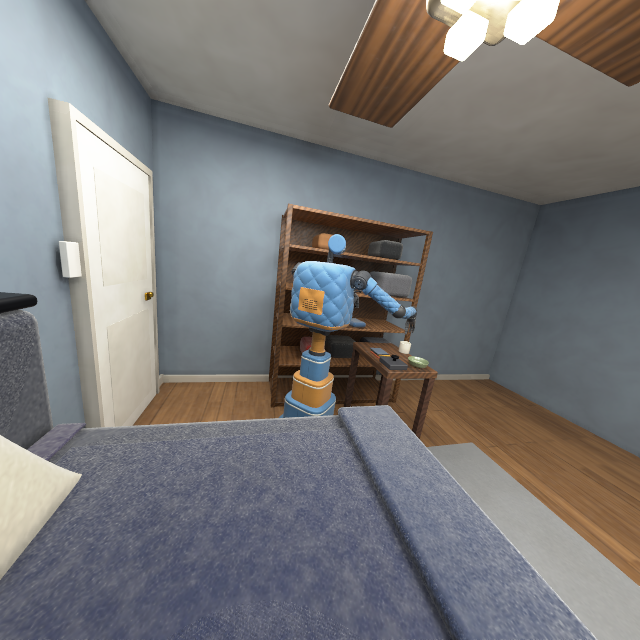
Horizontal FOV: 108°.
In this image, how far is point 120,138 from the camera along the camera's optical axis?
1642 mm

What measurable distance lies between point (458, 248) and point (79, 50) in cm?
372.9

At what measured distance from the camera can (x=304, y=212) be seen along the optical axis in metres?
2.097

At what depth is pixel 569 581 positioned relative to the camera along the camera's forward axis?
122.2 cm

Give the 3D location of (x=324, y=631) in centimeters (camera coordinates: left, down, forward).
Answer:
(-1.0, 68.4, 51.1)

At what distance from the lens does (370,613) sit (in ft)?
1.795

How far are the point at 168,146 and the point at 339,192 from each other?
5.524 feet

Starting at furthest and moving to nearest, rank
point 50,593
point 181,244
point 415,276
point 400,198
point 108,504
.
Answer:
point 415,276 → point 400,198 → point 181,244 → point 108,504 → point 50,593

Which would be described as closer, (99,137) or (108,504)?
(108,504)

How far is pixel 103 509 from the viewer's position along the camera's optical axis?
27.12 inches

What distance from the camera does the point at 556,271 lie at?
3094 millimetres

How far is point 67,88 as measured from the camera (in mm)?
1185

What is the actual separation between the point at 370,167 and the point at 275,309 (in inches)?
75.96

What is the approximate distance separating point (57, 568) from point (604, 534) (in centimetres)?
278.8

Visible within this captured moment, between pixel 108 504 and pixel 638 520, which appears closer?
pixel 108 504

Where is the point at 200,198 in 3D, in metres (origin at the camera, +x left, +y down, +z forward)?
(1.179, -1.199, 2.298)

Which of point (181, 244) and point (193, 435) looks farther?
point (181, 244)

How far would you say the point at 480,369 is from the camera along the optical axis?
12.560 feet

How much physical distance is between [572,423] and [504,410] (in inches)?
29.96

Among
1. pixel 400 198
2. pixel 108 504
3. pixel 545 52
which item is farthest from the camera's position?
pixel 400 198

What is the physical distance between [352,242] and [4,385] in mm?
2680

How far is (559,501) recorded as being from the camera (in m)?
1.726

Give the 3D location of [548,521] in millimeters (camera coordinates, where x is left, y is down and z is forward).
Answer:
(-1504, 1326, 1533)
